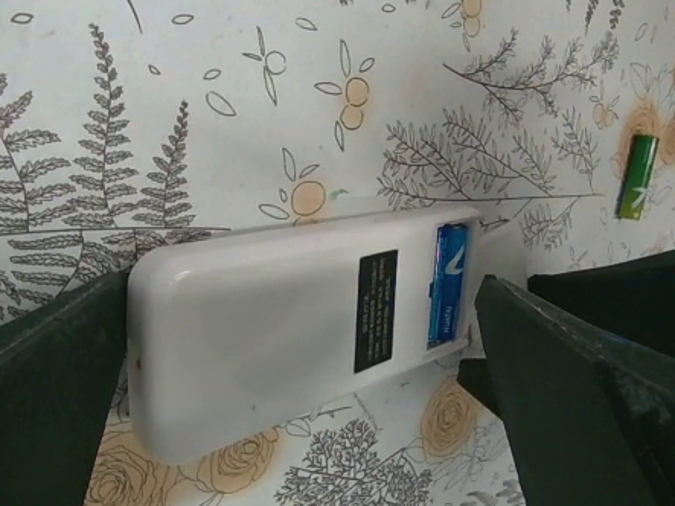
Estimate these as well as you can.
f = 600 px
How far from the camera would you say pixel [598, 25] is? 10.3 in
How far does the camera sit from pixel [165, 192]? 6.0 in
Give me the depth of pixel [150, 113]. 5.7 in
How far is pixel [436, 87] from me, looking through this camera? 8.1 in
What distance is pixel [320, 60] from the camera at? 6.8 in
